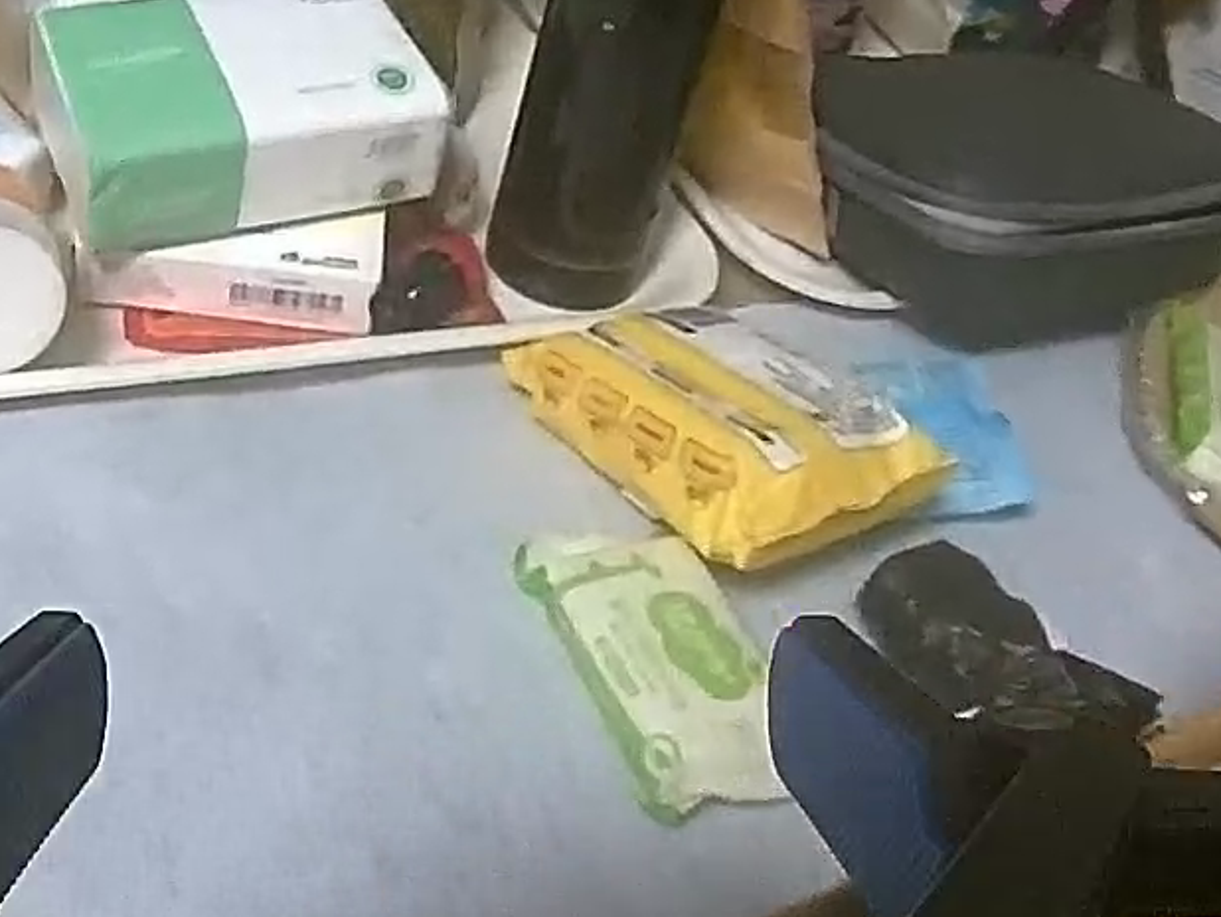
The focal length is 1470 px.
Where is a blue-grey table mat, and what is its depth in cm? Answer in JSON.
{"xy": [60, 572], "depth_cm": 42.8}
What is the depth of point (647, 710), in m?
0.403
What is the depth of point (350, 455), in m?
0.492
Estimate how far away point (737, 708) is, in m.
0.407
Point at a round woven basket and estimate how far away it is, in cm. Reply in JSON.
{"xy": [1186, 453], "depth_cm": 54.4}
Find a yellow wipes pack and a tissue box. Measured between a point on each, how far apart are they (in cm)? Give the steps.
Yellow wipes pack: pixel (722, 443), depth ~ 44.6 cm
Tissue box: pixel (238, 117), depth ~ 49.2 cm
Difference across the image ~ 18.9 cm
Depth difference = 49.2 - 44.6 = 4.6 cm
Total distance = sqrt(difference across the image**2 + depth difference**2) = sqrt(18.9**2 + 4.6**2) = 19.5 cm
